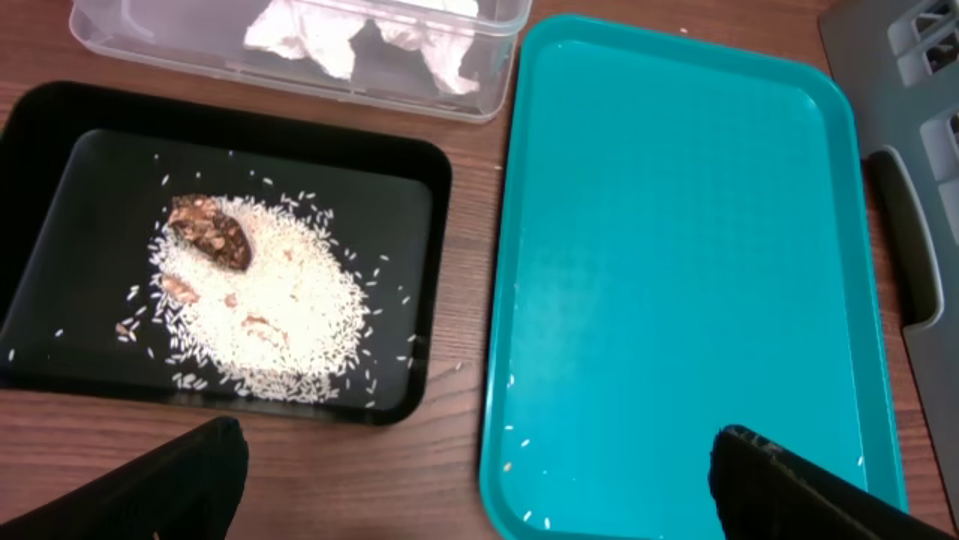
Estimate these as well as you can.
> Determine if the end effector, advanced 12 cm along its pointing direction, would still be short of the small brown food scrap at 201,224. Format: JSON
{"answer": true}
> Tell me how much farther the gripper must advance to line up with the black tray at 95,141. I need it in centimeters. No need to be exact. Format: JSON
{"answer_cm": 26}
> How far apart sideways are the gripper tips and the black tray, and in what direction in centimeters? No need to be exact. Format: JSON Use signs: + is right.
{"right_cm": -26}
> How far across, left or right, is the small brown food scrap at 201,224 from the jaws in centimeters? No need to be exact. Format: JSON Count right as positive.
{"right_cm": -18}
